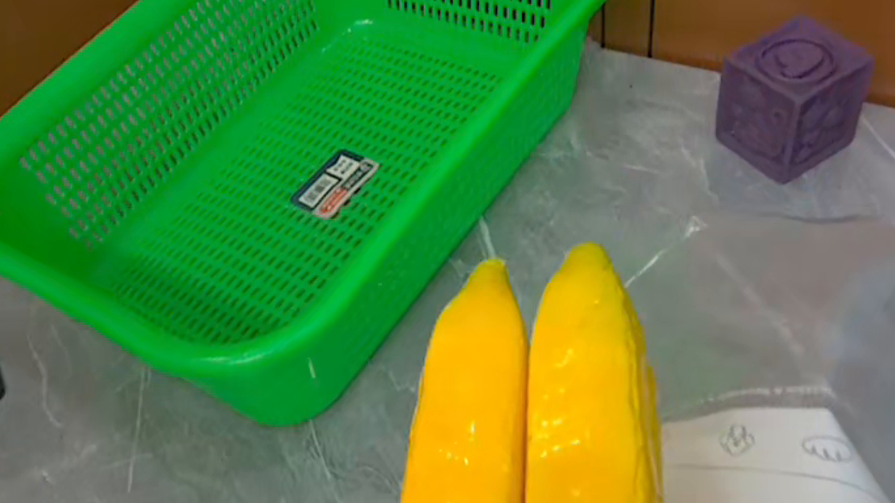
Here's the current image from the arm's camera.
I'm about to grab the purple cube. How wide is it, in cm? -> 8.3 cm
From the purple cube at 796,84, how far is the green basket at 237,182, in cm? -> 34.3 cm
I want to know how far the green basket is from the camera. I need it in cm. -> 59.0 cm
